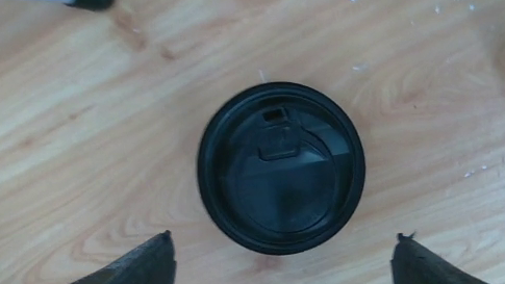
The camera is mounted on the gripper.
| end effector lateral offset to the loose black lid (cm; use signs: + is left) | 0.3 |
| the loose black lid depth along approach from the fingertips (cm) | 8.9 |
